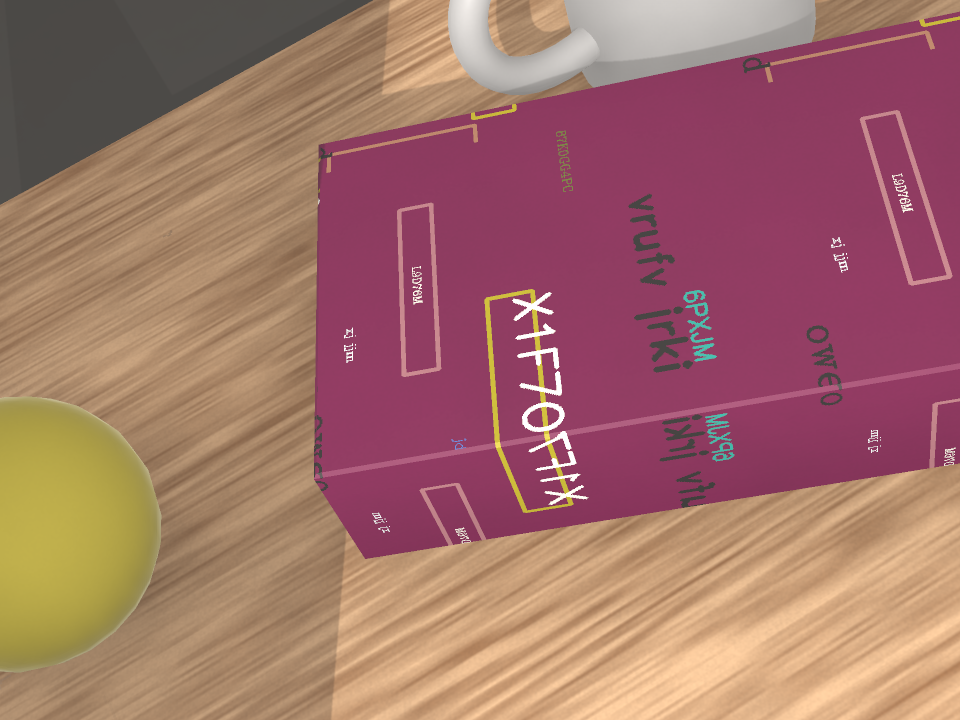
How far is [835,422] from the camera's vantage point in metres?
0.291

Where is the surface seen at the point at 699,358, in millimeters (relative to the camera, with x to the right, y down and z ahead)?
(45, 0, 292)

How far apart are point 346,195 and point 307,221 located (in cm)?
5.5

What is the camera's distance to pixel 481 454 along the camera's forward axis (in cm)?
29.4

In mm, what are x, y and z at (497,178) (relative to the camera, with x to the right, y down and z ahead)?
(4, -42, 333)

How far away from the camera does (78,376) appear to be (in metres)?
0.380

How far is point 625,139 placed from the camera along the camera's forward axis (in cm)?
33.1

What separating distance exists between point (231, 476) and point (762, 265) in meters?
0.139

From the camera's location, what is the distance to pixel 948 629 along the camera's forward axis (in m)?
0.288

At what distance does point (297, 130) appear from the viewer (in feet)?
1.363

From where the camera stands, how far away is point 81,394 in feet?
1.236

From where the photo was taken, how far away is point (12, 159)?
172.5cm

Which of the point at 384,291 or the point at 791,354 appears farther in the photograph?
the point at 384,291

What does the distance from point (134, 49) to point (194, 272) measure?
1.489 m

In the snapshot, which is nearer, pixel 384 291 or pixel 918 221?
pixel 918 221

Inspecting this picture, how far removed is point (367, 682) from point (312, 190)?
0.490ft

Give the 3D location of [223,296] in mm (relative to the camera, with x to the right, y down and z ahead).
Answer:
(-69, -17, 385)

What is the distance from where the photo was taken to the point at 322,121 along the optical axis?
41.5 cm

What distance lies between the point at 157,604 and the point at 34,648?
1.51 inches

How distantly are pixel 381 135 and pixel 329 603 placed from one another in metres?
0.114
